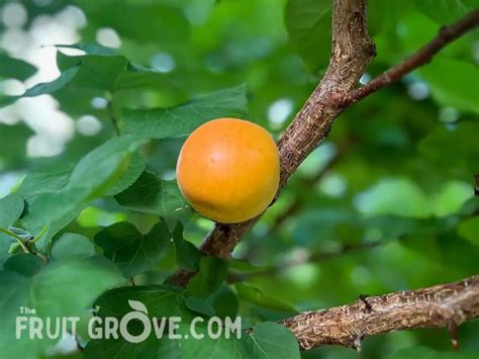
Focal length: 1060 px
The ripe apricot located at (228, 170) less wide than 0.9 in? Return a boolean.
false
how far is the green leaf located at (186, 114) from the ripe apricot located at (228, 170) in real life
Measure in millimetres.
Approximately 72 mm.
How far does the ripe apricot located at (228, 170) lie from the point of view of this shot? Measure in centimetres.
Depth: 45.6 cm.
